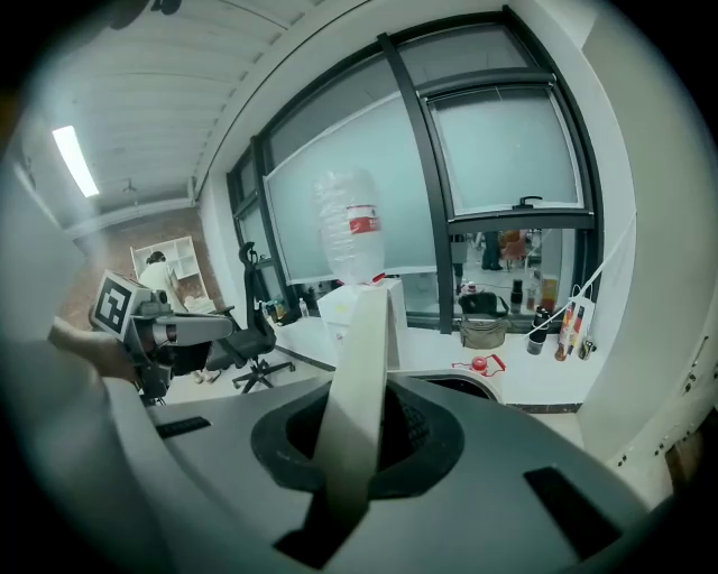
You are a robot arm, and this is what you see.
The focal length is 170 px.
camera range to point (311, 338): 143 cm
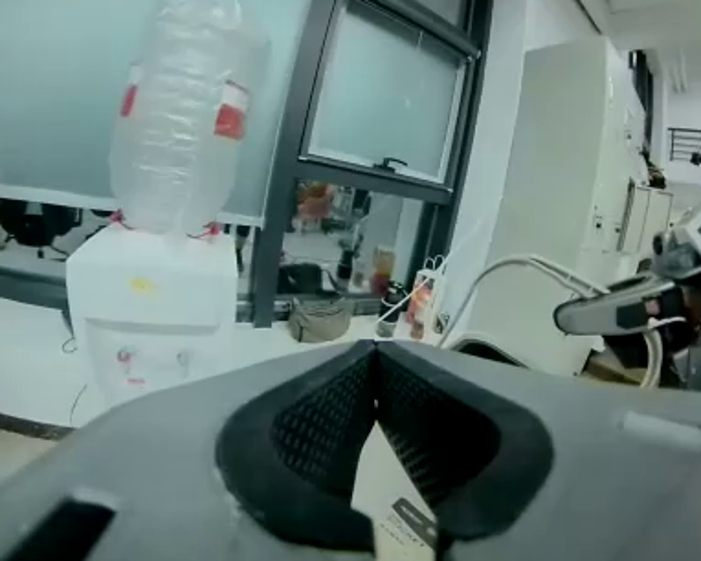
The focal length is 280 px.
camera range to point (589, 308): 18 cm
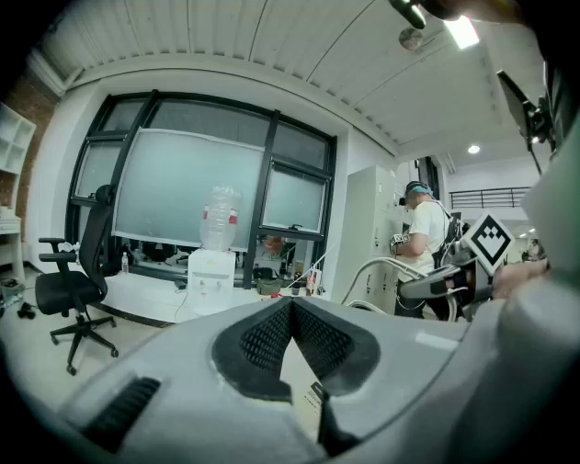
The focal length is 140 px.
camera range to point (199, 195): 130 cm
